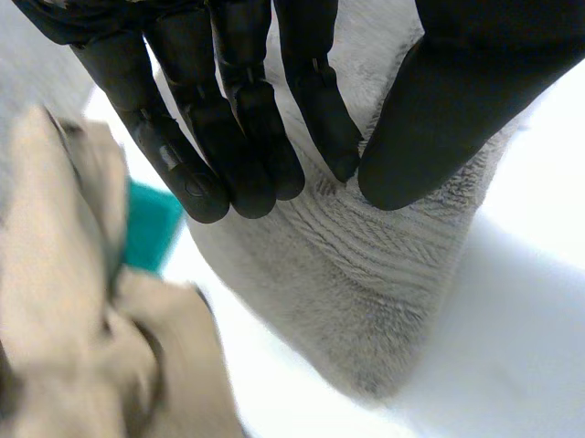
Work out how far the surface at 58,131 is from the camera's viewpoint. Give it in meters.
0.294m
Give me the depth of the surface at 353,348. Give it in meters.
0.177m
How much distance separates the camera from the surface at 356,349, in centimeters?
17.6cm
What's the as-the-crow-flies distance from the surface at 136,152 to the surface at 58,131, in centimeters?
8.2cm
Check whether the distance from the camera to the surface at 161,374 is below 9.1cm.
Nope
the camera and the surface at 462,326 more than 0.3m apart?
Nope
